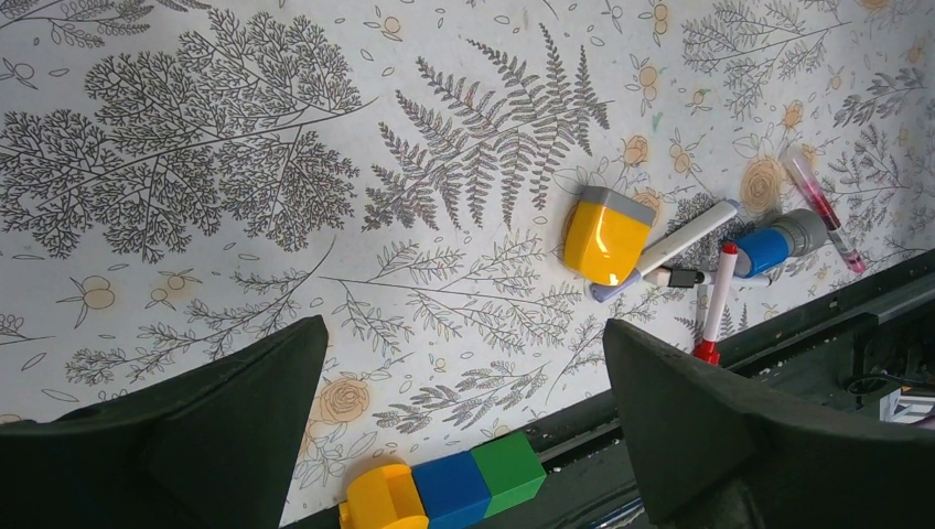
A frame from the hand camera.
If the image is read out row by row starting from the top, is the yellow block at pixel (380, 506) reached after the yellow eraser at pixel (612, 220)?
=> Yes
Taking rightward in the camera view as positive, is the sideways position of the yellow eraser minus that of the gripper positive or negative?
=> Positive
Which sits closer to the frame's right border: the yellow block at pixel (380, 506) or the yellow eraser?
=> The yellow eraser
